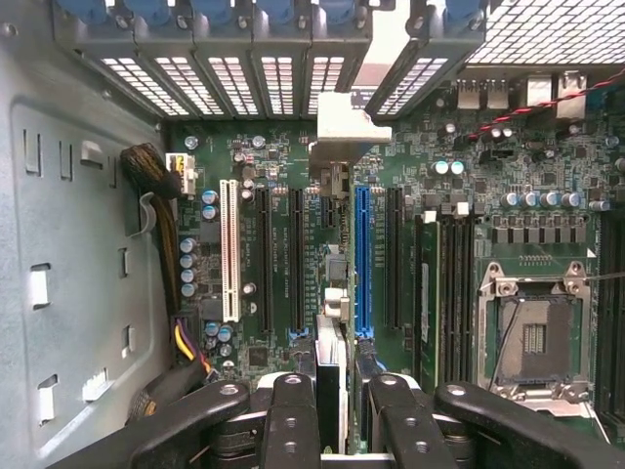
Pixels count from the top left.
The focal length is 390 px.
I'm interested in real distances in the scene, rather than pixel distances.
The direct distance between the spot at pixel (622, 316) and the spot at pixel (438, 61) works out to 22.3 centimeters.
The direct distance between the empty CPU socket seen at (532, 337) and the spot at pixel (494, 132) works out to 13.6 centimeters.
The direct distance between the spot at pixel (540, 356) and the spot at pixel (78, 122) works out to 29.1 centimeters.
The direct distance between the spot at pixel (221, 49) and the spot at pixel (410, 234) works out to 16.0 centimeters.
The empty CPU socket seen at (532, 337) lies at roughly 25.2 centimeters from the camera.
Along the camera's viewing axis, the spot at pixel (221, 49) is 13.8 centimeters out.
